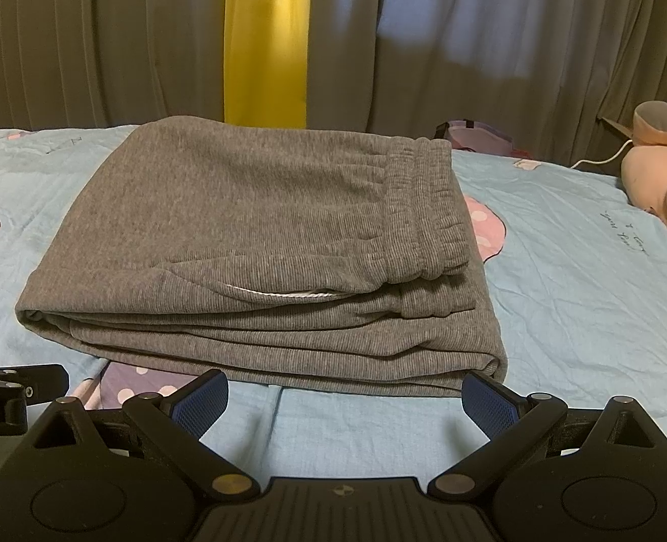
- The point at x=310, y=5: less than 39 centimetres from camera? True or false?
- False.
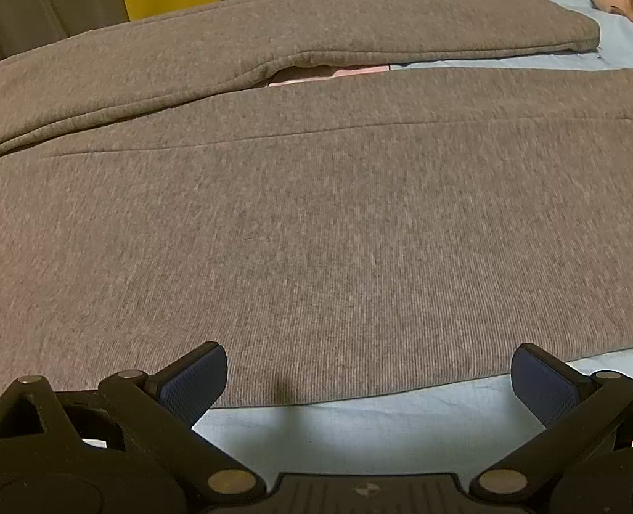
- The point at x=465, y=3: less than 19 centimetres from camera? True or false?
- False.
